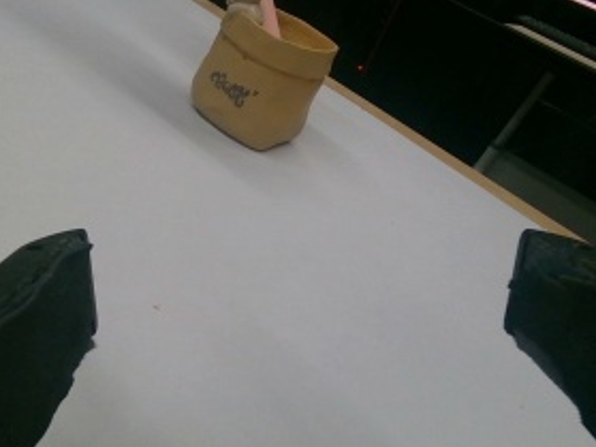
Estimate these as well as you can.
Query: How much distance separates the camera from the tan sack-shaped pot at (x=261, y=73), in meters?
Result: 0.293 m
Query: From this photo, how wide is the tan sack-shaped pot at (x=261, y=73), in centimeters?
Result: 7.6 cm
